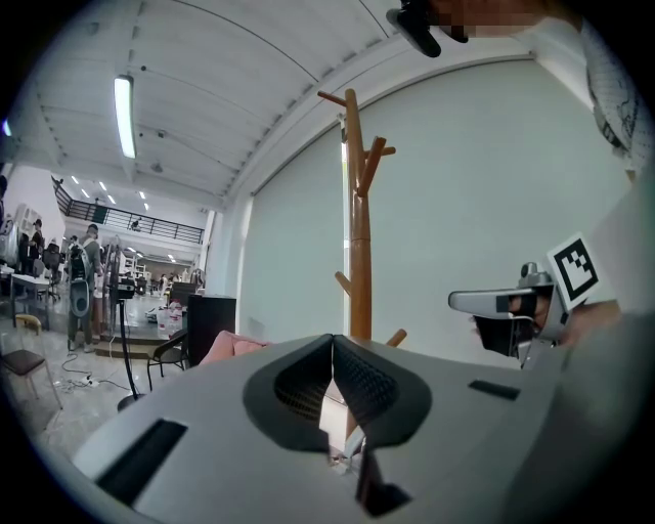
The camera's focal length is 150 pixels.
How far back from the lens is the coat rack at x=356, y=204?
Somewhere near 24.7 centimetres.
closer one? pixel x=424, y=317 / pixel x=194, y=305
It looks like pixel x=424, y=317 is nearer.
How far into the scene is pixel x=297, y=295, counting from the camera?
About 108.0 centimetres.
